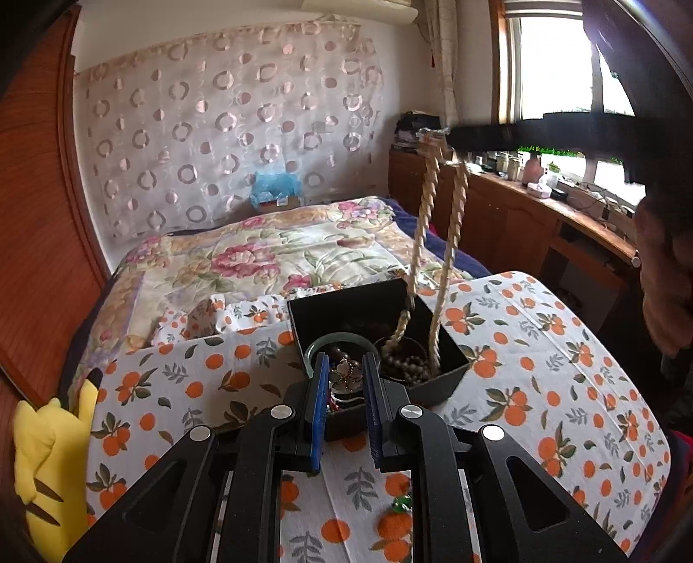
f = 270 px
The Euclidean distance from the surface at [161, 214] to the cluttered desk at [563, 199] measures 2.66 m.
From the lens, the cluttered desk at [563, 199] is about 1.06 m away.
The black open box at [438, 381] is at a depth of 0.19 m.
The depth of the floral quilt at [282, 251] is 1.03 m.
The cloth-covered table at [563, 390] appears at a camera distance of 0.22 m.
